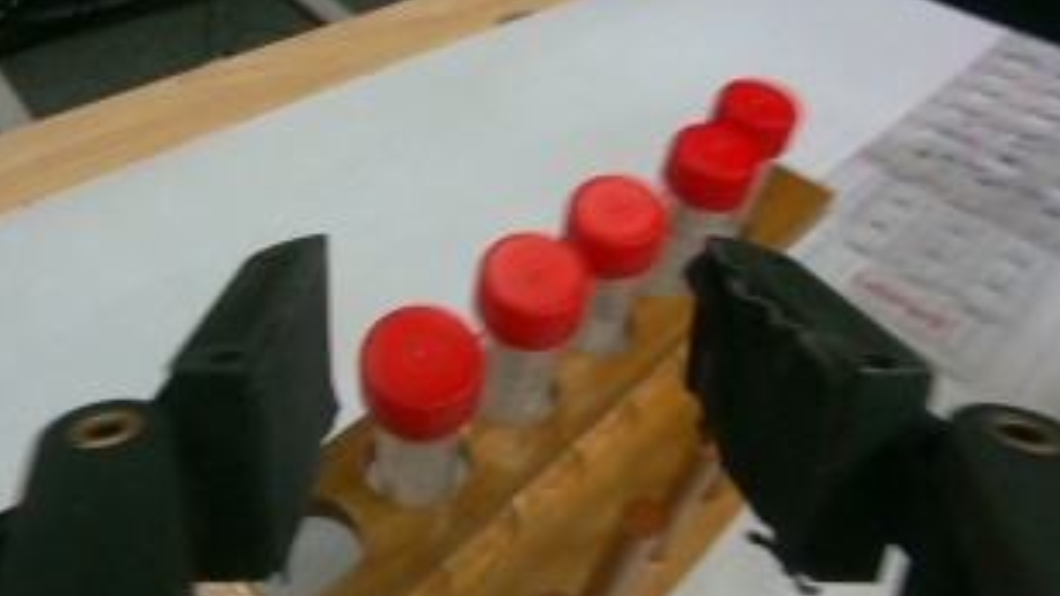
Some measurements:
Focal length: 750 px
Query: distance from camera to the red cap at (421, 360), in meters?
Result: about 0.132 meters
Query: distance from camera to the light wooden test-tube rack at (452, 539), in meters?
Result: about 0.151 meters
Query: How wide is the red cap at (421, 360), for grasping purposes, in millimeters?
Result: about 20 millimeters
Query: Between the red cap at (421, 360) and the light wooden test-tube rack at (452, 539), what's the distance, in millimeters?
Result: about 43 millimeters
